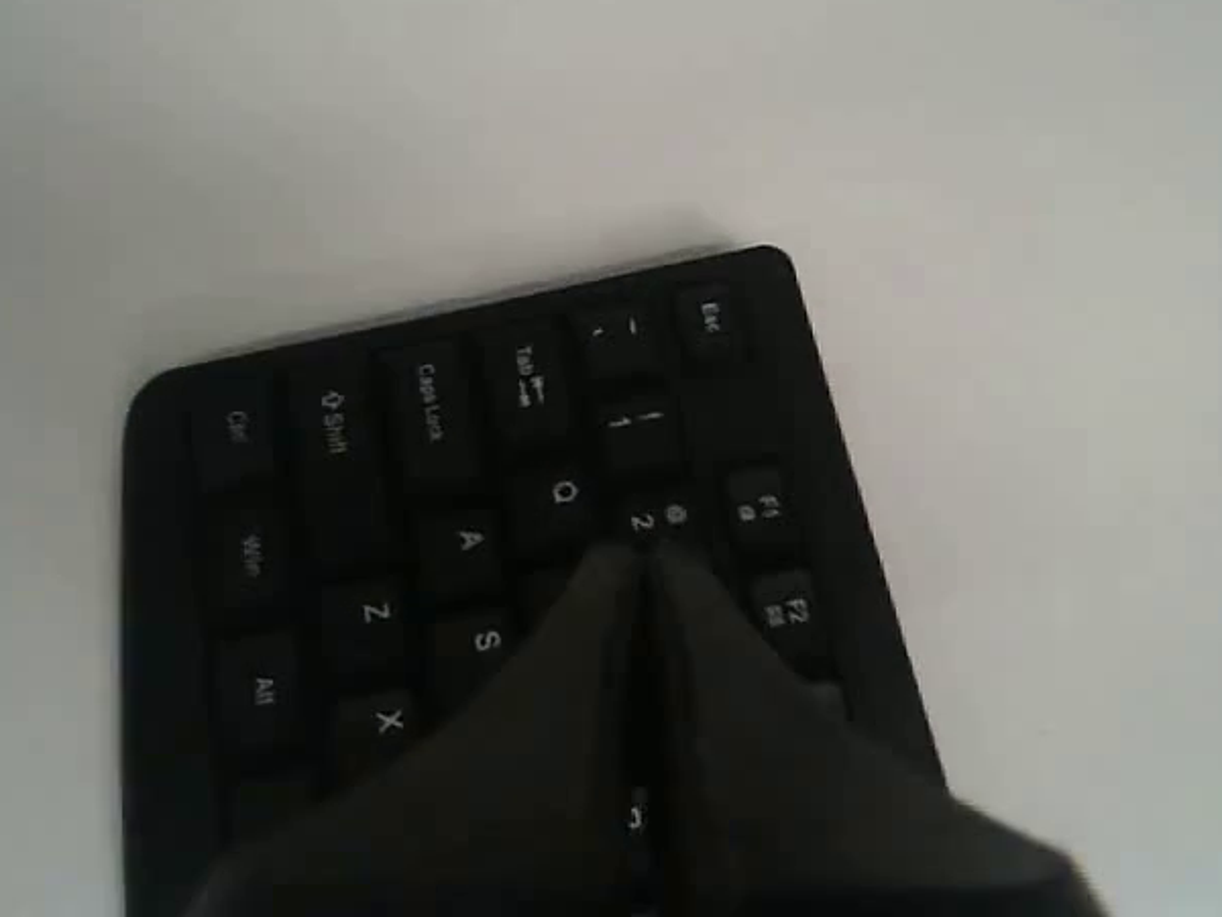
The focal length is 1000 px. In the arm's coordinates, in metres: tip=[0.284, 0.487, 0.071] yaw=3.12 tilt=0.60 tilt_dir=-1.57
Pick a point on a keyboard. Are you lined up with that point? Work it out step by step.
Keyboard: at (367, 508)
Going straight down, the gripper lands at: (635, 658)
Error right in the image ≈ -0.050 m
Error up in the image ≈ 0.026 m
Image right, in the arm's axes = (cos(yaw), sin(yaw)) = (cos(3.12), sin(3.12)) = (-1.000, 0.022)
Image up, in the arm's axes = (-sin(yaw), cos(yaw)) = (-0.022, -1.000)
Move = error right × image right + error up × image up = -0.050 × (-1.000, 0.022) + 0.026 × (-0.022, -1.000) = (0.049, -0.027) m
Target = tip + move = (0.284, 0.487) + (0.049, -0.027) = (0.333, 0.460) m
Distance to move = √(0.049² + (-0.027)²) = 0.056 m
Lined up (within 0.02 m)? 0.056 ≥ 0.02, so no
